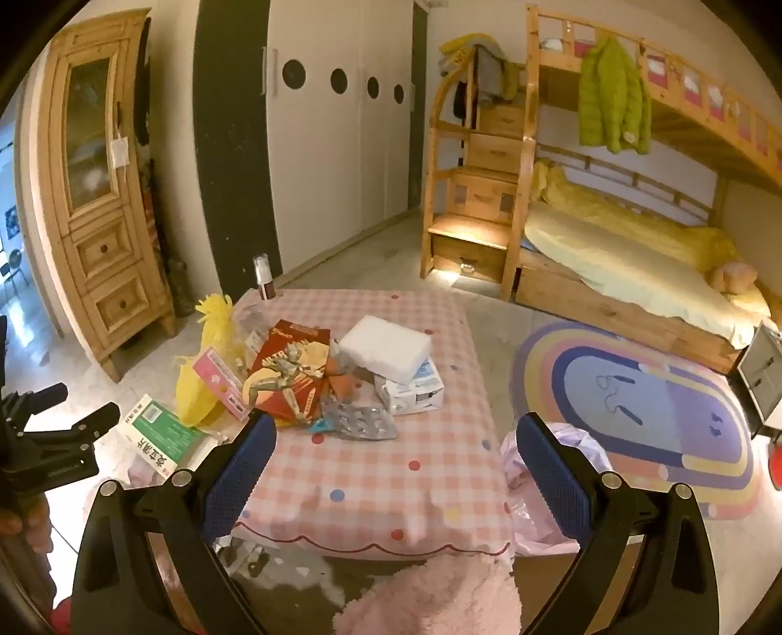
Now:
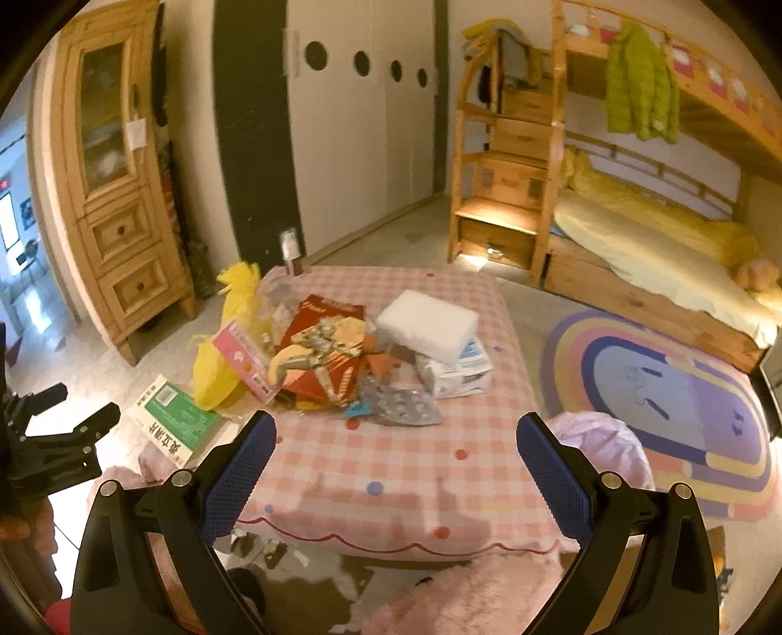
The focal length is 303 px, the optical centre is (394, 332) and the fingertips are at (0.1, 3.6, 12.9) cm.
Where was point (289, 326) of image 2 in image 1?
[260, 351]
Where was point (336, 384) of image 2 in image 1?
[301, 404]
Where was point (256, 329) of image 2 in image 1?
[231, 354]
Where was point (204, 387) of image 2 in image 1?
[186, 406]
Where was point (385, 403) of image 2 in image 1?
[346, 420]
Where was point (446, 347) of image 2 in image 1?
[401, 369]
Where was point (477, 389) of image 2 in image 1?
[430, 406]
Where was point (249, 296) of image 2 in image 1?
[224, 325]
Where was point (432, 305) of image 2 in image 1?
[389, 329]
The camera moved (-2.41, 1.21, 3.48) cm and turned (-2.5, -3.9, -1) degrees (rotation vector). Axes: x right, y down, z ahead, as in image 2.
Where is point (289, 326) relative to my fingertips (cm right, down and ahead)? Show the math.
Match in image 1: (260, 351)
Lens distortion: small
Without the rotation = (260, 351) rotated by (2.5, 3.9, 1) degrees = (284, 335)
Shift in y = 335 - 326 = 9 px, too small to triangulate
Depth by eye ≈ 31.7 cm
Right of the camera ≈ -11.5 cm
Down from the camera ≈ -0.7 cm
Offset = (right, down, depth) - fingertips = (-11.5, -0.7, 31.7) - (0.1, 3.6, 12.9) = (-11.6, -4.3, 18.8) cm
Between the fingers? no
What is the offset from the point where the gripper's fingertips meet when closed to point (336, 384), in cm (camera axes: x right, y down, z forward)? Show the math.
Match in image 1: (301, 404)
Lens distortion: too large to triangulate
Depth by eye ≈ 29.9 cm
Right of the camera ≈ -6.0 cm
Down from the camera ≈ 5.2 cm
Offset = (right, down, depth) - fingertips = (-6.0, 5.2, 29.9) - (0.1, 3.6, 12.9) = (-6.1, 1.6, 17.0) cm
Between the fingers? no
